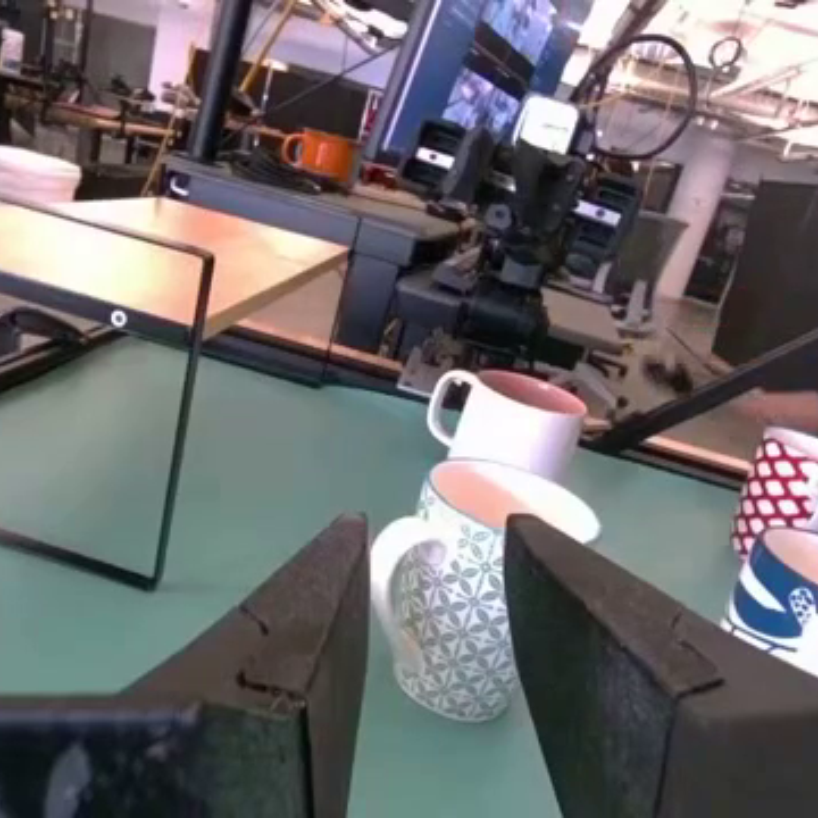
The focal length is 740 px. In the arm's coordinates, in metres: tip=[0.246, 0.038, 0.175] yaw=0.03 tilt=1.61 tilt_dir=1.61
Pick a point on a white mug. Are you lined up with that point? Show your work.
White mug: at (439, 601)
Spot straight below the gripper: below the picture
Offset right in the picture ≈ 0.050 m
Offset up in the picture ≈ 0.191 m
Picture right, in the arm's axes = (cos(yaw), sin(yaw)) = (cos(0.03), sin(0.03)) = (1.000, 0.030)
Picture up, in the arm's axes = (-sin(yaw), cos(yaw)) = (-0.030, 1.000)
Move = offset right · picture right + offset up · picture up = 0.050 · (1.000, 0.030) + 0.191 · (-0.030, 1.000) = (0.044, 0.193) m
Target = tip + move = (0.246, 0.038) + (0.044, 0.193) = (0.290, 0.231) m
Length of the move = √(0.044² + 0.193²) = 0.198 m
Lined up (within 0.02 m)? 0.198 ≥ 0.02, so no
